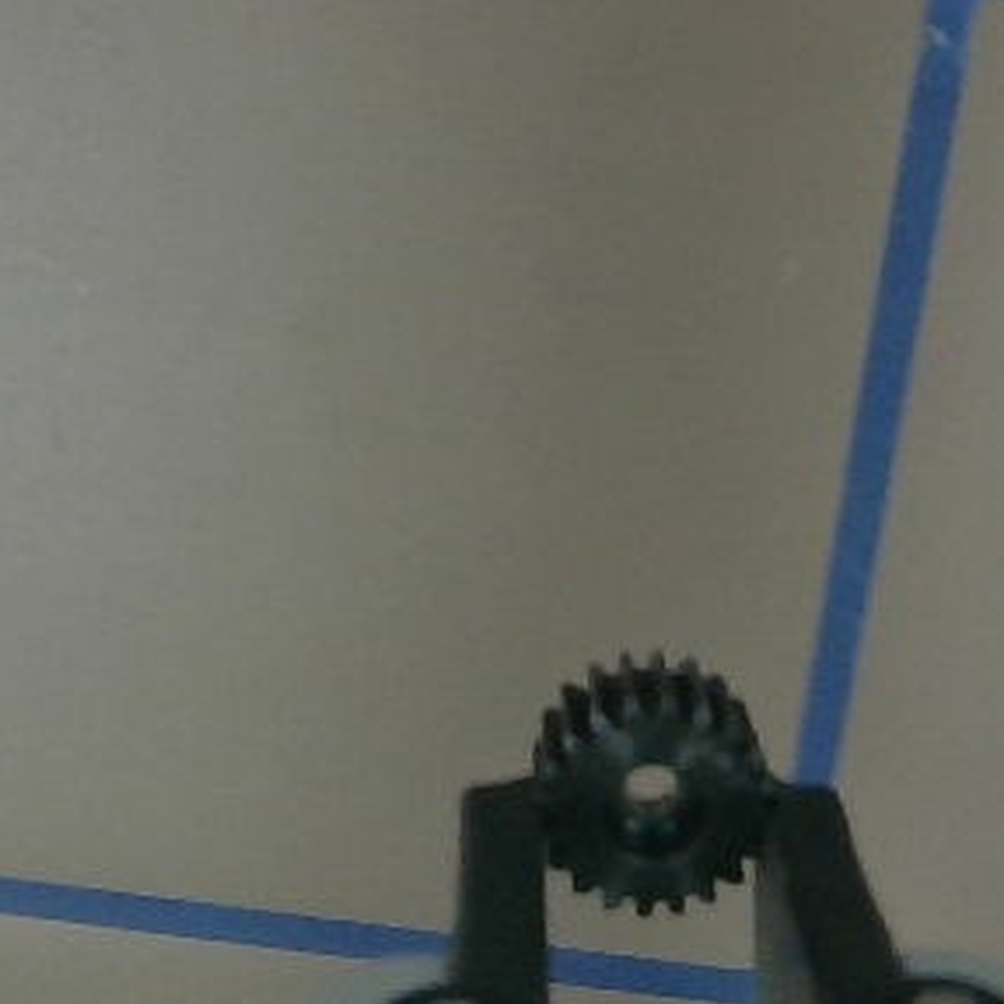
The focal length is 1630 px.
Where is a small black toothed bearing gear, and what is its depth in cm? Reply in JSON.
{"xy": [655, 792], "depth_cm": 17.0}
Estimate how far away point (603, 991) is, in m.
0.39
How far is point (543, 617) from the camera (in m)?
0.36
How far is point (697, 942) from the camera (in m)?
0.38
